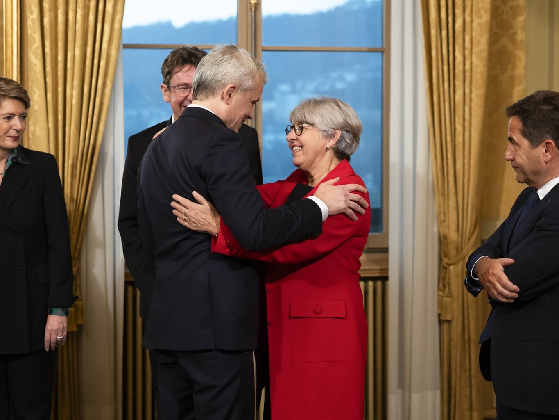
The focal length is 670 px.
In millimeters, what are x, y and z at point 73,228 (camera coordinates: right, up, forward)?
(-1085, -98, 3545)

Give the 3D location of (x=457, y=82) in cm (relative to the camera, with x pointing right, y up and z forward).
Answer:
(99, 71, 377)

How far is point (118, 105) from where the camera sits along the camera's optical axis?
363 cm

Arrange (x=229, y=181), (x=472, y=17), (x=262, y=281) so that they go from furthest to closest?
(x=472, y=17) → (x=262, y=281) → (x=229, y=181)

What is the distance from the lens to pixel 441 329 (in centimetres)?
392

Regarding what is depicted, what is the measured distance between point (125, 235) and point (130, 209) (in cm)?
11

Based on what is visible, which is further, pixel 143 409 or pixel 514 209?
pixel 143 409

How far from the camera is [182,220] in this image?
204 centimetres

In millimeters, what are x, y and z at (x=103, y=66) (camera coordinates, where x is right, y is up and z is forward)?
(-916, 746, 3514)

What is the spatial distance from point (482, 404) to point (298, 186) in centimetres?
218

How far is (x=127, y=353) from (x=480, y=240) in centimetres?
212

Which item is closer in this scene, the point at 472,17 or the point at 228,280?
the point at 228,280

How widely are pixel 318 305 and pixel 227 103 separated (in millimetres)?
742

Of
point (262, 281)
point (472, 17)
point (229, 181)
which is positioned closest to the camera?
point (229, 181)

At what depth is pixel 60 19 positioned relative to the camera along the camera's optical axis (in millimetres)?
3466

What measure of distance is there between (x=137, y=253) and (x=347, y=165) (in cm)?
100

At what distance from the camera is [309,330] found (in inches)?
90.0

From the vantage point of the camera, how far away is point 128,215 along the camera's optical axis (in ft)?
9.45

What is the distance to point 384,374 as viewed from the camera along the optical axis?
4.06m

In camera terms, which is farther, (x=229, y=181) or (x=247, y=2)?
(x=247, y=2)

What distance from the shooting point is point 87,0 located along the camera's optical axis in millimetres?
3515

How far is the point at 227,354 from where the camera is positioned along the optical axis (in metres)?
2.08

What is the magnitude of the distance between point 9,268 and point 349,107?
1464 mm
